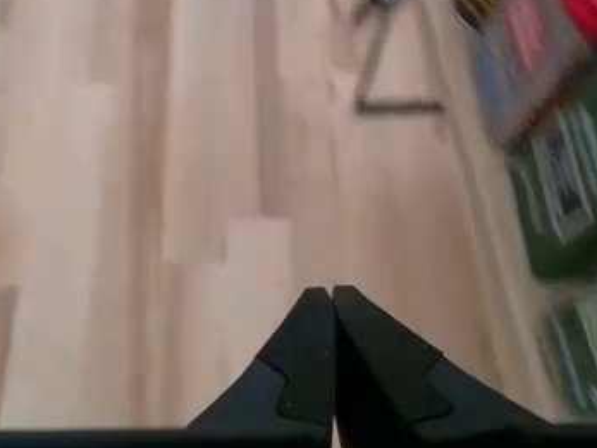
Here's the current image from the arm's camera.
Is the point at (179, 171) further back in the scene than the point at (468, 6)? Answer in JSON.

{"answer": true}

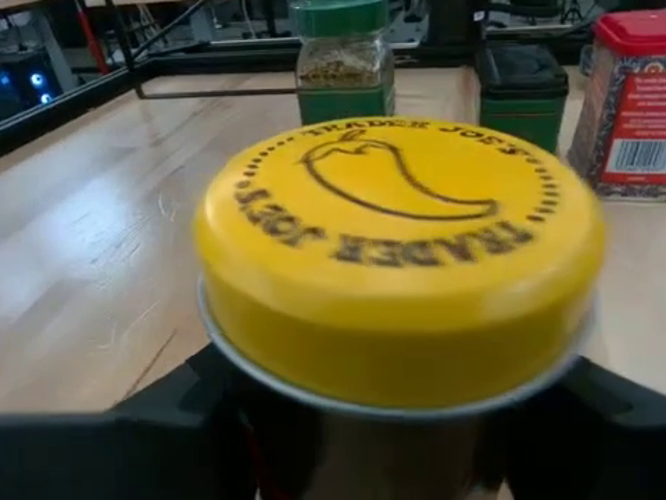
Is the point at (368, 42) further back in the scene than the point at (300, 445)? Answer in JSON.

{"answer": true}

